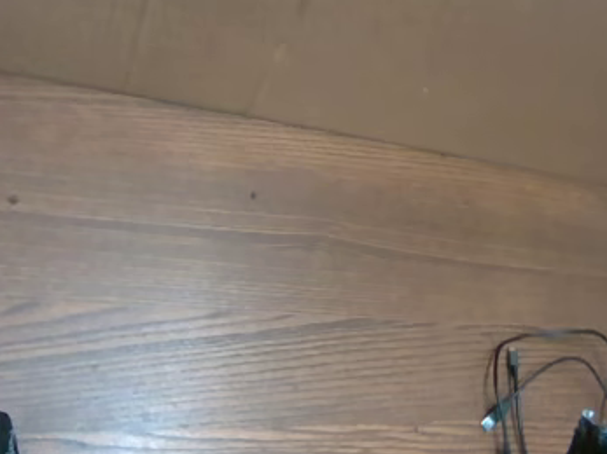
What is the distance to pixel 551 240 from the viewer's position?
33.67 inches

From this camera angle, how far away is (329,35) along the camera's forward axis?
2.021ft

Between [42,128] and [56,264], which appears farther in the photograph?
[42,128]

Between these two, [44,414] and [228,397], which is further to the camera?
[228,397]

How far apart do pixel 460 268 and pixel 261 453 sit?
367 millimetres

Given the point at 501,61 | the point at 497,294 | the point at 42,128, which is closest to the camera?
the point at 42,128

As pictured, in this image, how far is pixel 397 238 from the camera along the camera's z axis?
740 millimetres

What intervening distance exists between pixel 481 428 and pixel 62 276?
0.503m

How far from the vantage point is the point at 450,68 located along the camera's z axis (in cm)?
67.5

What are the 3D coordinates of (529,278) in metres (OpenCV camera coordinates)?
(0.320, 0.074, 0.804)

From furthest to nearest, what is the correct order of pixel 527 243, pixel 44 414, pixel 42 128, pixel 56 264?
1. pixel 527 243
2. pixel 42 128
3. pixel 56 264
4. pixel 44 414

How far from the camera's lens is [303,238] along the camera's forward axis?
68.3cm

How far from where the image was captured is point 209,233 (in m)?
0.635

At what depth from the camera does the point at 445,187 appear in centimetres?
81.2

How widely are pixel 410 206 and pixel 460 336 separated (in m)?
0.183

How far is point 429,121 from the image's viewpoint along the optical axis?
765 mm

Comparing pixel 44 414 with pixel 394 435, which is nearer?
pixel 44 414

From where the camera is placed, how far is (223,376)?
22.57 inches

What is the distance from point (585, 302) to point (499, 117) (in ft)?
1.003

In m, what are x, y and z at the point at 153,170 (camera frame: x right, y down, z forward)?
(-0.169, -0.063, 0.640)

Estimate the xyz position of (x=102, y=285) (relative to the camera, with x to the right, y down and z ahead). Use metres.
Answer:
(-0.201, 0.059, 0.564)

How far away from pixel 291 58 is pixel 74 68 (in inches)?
9.39

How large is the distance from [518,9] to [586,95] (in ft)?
0.679
